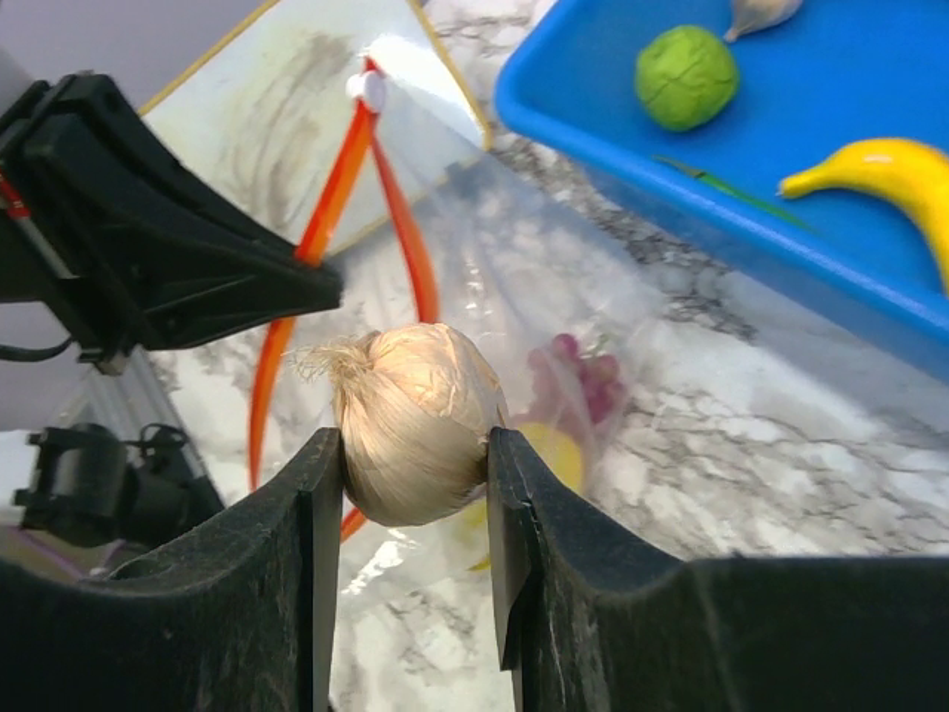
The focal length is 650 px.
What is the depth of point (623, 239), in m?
0.481
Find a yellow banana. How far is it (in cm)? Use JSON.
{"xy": [893, 169], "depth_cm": 36.5}
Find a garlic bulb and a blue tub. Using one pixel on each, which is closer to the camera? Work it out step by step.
Garlic bulb: pixel (417, 393), depth: about 13.9 cm
Blue tub: pixel (877, 67), depth: about 43.0 cm
Compare the depths: 13.9 < 43.0
Answer: garlic bulb
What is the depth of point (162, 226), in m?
0.235
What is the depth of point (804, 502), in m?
0.356
